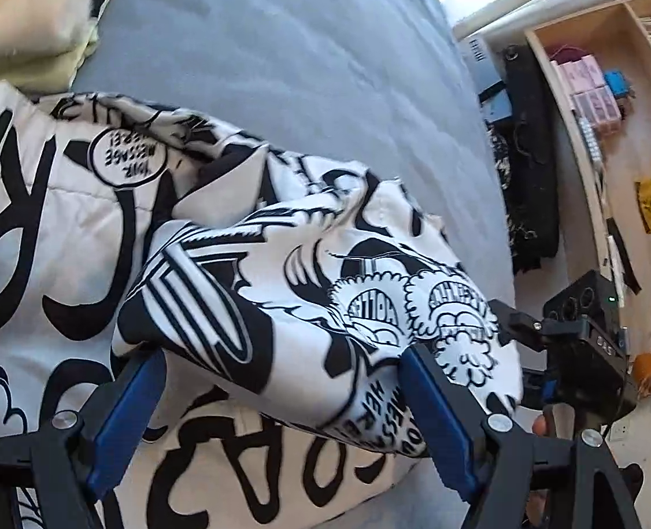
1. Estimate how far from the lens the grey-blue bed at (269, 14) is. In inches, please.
10.8 in
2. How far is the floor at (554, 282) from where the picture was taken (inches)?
47.9 in
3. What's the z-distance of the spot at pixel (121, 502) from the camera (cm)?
13.0 cm
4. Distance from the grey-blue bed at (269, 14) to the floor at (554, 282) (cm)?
138.8 cm
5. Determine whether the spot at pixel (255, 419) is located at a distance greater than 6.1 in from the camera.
Yes
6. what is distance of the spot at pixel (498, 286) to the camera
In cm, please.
65.1 cm
